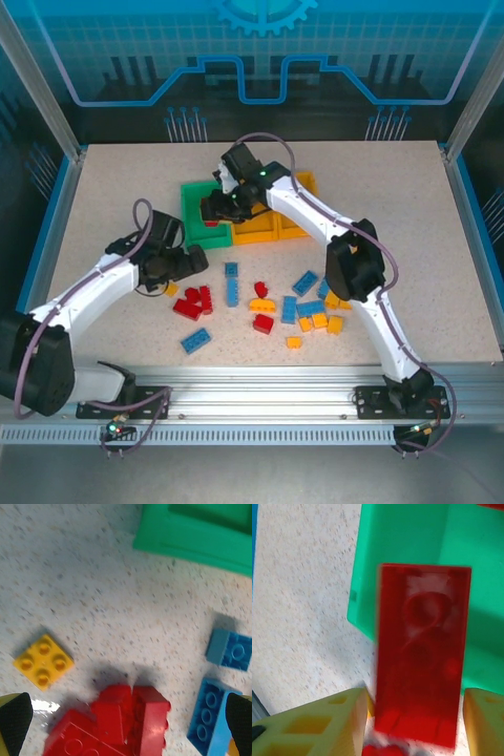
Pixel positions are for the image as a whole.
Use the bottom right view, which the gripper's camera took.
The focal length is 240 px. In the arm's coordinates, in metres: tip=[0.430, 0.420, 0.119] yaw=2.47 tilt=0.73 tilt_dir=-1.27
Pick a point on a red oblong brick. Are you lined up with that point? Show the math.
Red oblong brick: at (422, 650)
Spot straight below the gripper: (414, 699)
Offset right in the picture ≈ 0.003 m
Offset up in the picture ≈ 0.019 m
Picture right, in the arm's axes = (cos(yaw), sin(yaw)) = (cos(2.47), sin(2.47)) = (-0.783, 0.622)
Picture up, in the arm's axes = (-sin(yaw), cos(yaw)) = (-0.622, -0.783)
Move = offset right · picture right + offset up · picture up = 0.003 · (-0.783, 0.622) + 0.019 · (-0.622, -0.783) = (-0.014, -0.013) m
Goal = tip + move = (0.430, 0.420) + (-0.014, -0.013) = (0.416, 0.407) m
Distance to move = √((-0.014)² + (-0.013)²) = 0.019 m
Lined up (within 0.02 m)? 0.019 < 0.02, so yes
